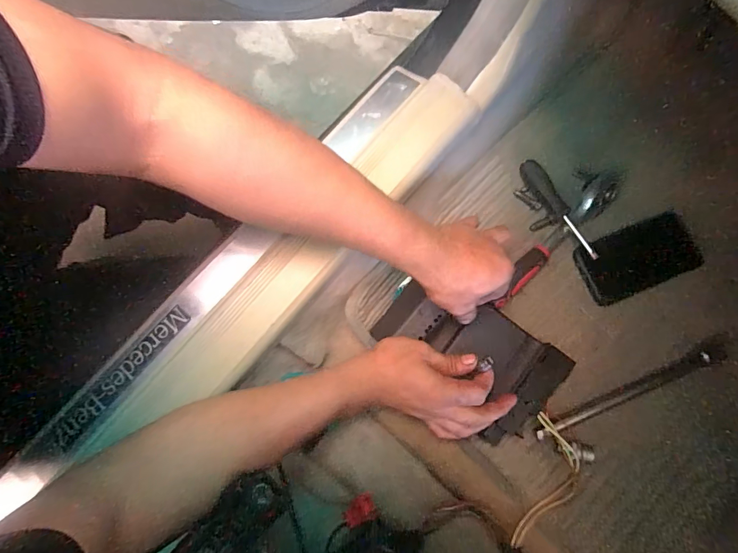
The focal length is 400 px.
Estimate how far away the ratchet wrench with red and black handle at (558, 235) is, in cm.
50.1
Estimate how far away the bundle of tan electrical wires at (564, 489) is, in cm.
44.2
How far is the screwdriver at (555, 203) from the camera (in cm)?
51.2
